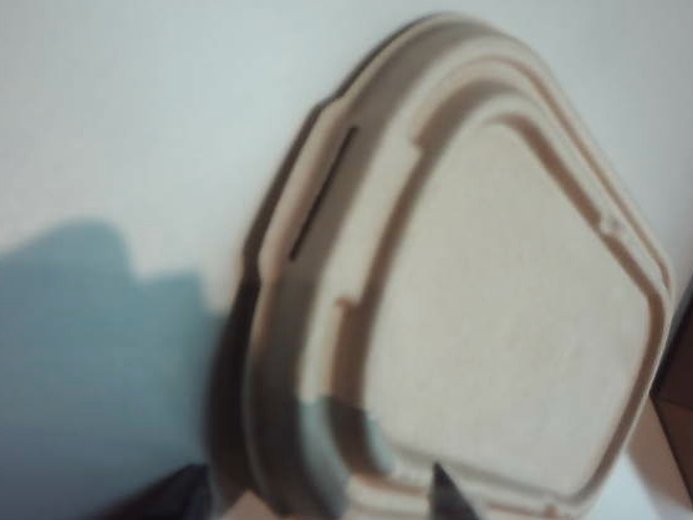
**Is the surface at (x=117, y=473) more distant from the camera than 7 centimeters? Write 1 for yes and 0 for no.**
1

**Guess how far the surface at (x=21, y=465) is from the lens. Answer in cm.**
The camera depth at the surface at (x=21, y=465) is 8.6 centimeters.

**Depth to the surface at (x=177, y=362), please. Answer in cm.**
The camera depth at the surface at (x=177, y=362) is 9.9 centimeters.

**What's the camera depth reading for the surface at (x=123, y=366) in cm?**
Seen from the camera, the surface at (x=123, y=366) lies at a depth of 9.3 centimeters.

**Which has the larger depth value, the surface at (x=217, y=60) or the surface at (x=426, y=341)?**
Seen from the camera, of the surface at (x=217, y=60) and the surface at (x=426, y=341) the further one is the surface at (x=426, y=341).

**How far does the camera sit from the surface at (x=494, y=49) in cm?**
Relative to the camera, the surface at (x=494, y=49) sits at a depth of 12.1 centimeters.

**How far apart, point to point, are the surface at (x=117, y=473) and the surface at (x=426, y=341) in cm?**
The 3D distance between the surface at (x=117, y=473) and the surface at (x=426, y=341) comes to 6.4 centimeters.

